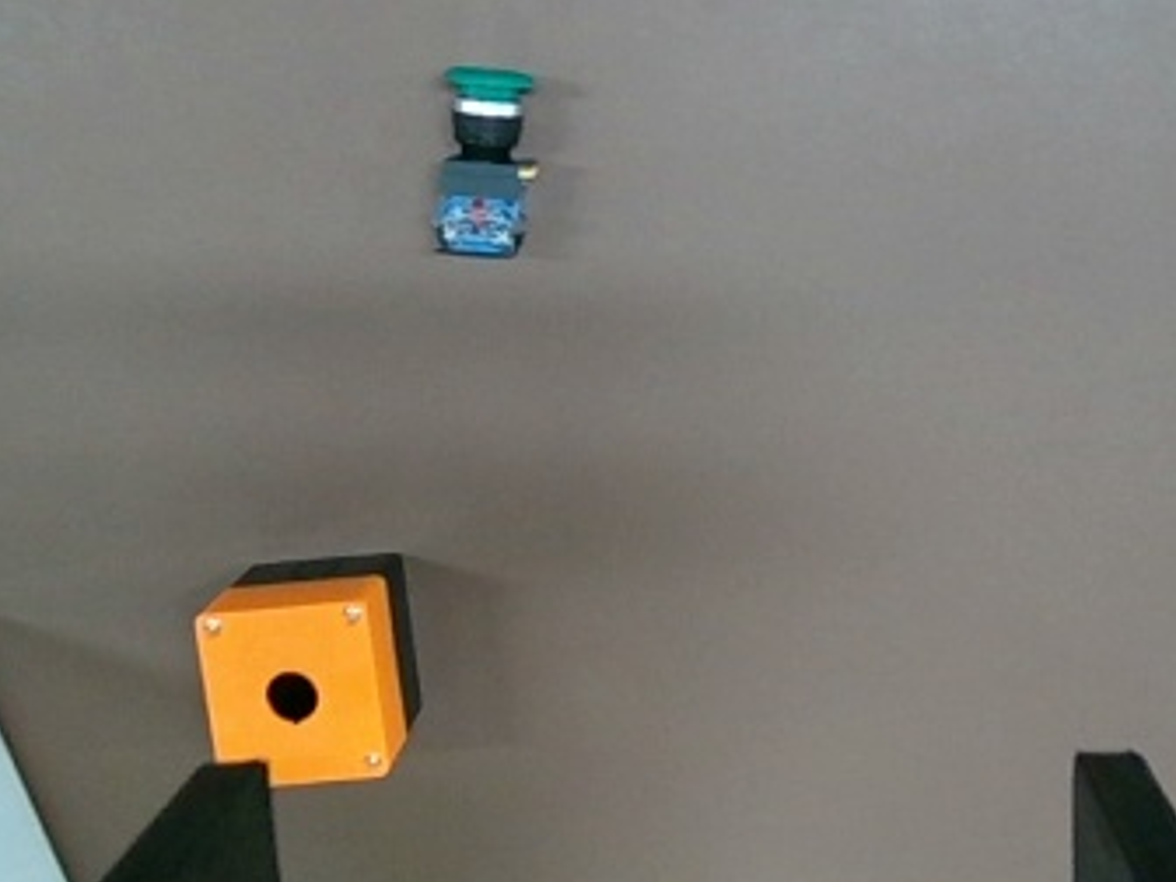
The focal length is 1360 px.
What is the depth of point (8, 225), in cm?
59.7
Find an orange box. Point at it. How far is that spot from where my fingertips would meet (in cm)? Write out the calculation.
Where the fingertips would meet: pixel (675, 775), depth ≈ 16.4 cm
Orange box: pixel (309, 642), depth ≈ 56.2 cm
Ahead = object depth - fingertip depth = 56.2 - 16.4 = 39.8 cm
Right of the fingertips ≈ -17.9 cm
Down from the fingertips ≈ 9.0 cm
Straight-line distance = √(ahead² + right² + down²) = √(39.8² + (-17.9)² + 9.0²) = 44.6 cm
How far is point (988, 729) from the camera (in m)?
0.64
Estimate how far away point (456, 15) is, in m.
0.59
